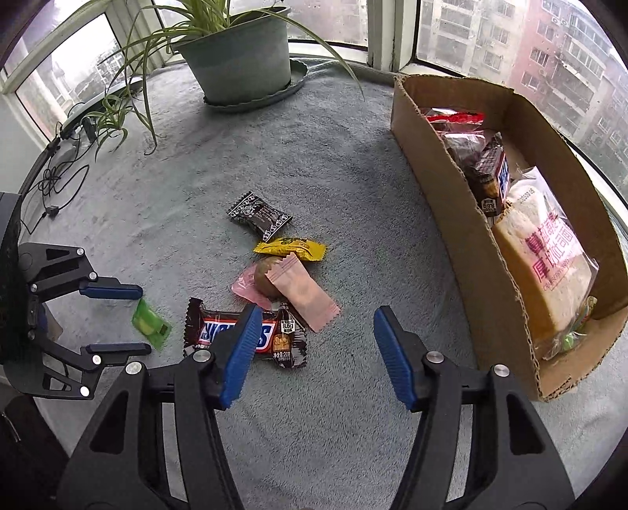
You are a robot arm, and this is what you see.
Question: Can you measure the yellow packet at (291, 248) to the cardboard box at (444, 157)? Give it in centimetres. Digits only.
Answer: 11.1

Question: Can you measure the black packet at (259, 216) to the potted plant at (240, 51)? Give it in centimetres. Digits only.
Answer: 18.7

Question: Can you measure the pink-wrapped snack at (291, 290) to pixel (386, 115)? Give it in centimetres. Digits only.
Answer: 21.0

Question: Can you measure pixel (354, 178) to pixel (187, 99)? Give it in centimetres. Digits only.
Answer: 33.8

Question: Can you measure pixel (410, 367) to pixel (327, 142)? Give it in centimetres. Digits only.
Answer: 20.2

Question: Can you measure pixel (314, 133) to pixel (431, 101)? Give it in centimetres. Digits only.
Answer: 12.3

